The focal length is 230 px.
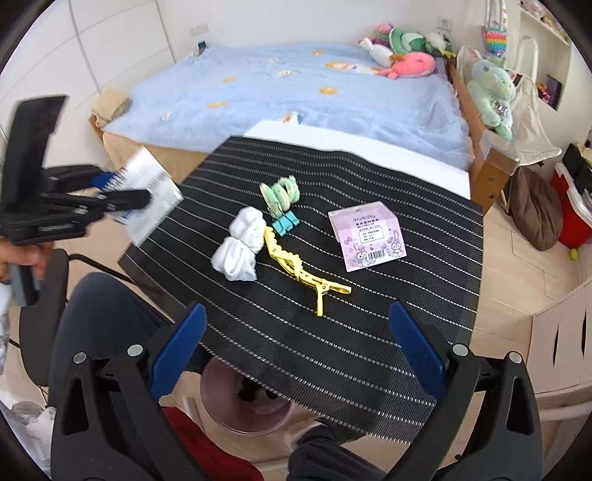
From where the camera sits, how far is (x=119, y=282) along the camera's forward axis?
0.280 metres

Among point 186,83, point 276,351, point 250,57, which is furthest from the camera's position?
point 250,57

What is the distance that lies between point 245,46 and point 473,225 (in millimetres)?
1895

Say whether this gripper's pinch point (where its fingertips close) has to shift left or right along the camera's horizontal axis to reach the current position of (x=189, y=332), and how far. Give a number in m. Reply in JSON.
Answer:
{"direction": "left", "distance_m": 0.050}

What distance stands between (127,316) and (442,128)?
695 mm

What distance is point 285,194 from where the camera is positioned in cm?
24.3

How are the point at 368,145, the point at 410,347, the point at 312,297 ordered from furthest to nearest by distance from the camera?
the point at 368,145
the point at 312,297
the point at 410,347

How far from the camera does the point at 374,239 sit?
0.698 feet

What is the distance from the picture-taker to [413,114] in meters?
0.503

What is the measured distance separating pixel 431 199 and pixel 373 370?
0.215m

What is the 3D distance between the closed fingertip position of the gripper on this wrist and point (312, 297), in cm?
7.9

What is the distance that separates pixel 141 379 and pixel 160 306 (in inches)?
7.63

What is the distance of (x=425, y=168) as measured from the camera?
28.7 centimetres

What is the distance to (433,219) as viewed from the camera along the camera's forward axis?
0.772ft

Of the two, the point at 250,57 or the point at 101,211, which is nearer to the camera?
the point at 101,211

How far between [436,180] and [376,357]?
248mm

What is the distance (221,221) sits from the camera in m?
0.269

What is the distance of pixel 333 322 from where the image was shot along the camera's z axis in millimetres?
191

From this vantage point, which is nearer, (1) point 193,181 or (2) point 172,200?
(2) point 172,200

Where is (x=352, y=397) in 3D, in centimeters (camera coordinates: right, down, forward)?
(4.6, 12.9, 15.2)

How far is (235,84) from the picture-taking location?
0.779m

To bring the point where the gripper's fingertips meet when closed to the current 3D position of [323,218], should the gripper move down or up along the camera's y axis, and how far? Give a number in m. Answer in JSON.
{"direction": "up", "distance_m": 0.061}

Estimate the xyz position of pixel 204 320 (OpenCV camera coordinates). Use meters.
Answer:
(-0.047, 0.041, 0.105)

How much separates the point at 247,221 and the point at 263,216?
54mm

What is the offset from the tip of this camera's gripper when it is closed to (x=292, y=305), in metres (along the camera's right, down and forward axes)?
(-0.004, 0.023, 0.074)

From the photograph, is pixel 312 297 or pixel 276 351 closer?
pixel 276 351

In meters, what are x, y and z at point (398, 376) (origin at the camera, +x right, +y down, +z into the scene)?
(0.087, 0.116, 0.154)
